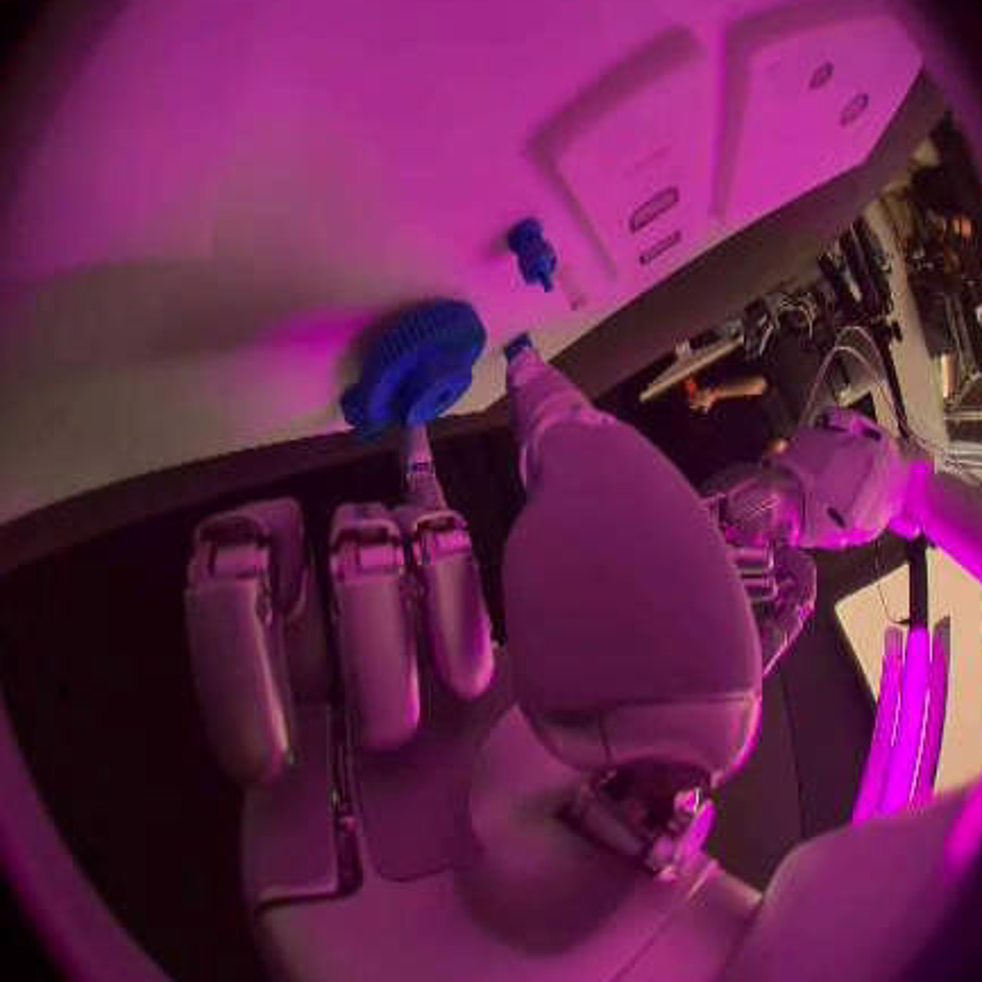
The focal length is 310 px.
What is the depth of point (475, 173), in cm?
6.8
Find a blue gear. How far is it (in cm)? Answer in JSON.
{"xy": [416, 363], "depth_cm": 12.1}
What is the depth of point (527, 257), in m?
0.097
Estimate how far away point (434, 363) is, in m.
0.123
